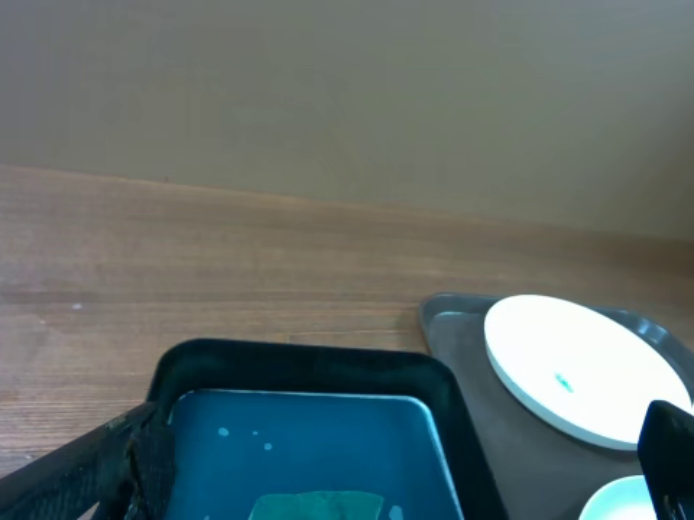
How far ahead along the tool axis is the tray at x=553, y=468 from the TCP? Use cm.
Around 15.8 cm to go.
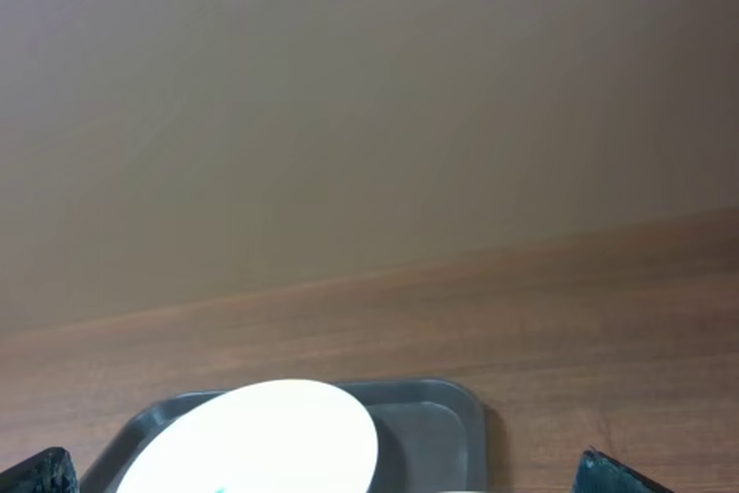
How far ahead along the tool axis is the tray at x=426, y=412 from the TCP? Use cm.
Around 23.2 cm to go.
